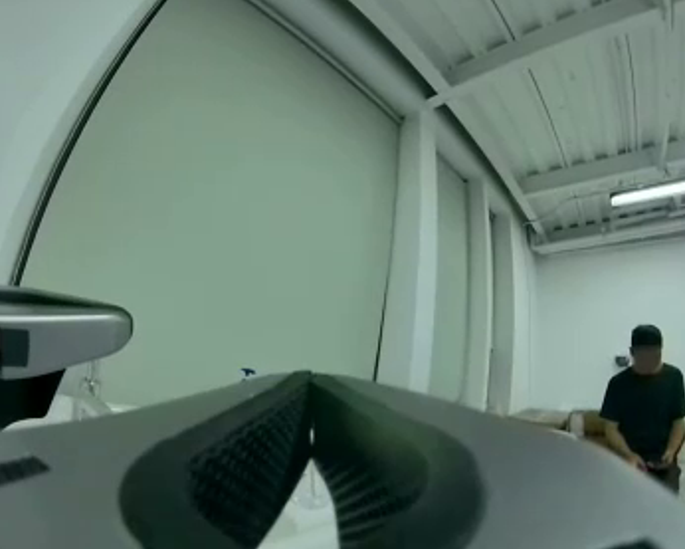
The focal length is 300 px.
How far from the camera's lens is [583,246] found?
3.195 meters

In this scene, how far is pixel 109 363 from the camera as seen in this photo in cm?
69.1

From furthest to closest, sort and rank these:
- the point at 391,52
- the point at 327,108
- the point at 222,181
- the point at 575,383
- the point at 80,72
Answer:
the point at 575,383
the point at 391,52
the point at 327,108
the point at 222,181
the point at 80,72

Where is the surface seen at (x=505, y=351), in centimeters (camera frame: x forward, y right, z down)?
(262.1, 151.2, 74.2)

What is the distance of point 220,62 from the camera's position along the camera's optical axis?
930 mm

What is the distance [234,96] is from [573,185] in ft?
9.705

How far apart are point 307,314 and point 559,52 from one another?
75.81 inches

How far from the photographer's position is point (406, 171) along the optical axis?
1.698 metres

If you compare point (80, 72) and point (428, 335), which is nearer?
point (80, 72)

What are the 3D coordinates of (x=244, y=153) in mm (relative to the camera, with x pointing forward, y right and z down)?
(1016, -365, -446)

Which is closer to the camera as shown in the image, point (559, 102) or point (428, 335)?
point (428, 335)

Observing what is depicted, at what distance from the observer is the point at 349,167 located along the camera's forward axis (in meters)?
1.439

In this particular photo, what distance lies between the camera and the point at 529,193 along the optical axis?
2666mm

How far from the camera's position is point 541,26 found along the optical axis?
121.7cm

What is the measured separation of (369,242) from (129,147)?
1.129m

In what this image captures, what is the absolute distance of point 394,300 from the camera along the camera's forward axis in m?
1.572

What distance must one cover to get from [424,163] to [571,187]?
6.111ft

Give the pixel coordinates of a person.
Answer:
[648,409]
